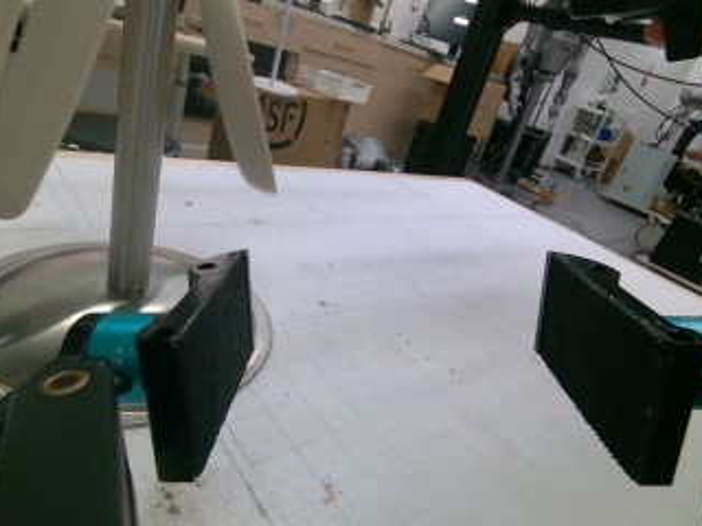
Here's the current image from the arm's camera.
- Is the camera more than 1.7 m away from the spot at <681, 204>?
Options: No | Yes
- Yes
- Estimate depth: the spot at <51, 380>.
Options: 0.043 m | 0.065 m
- 0.065 m
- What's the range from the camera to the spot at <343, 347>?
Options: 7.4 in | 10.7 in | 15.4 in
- 10.7 in
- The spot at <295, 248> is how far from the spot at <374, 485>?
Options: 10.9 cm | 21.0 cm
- 21.0 cm
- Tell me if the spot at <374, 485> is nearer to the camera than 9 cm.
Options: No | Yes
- No
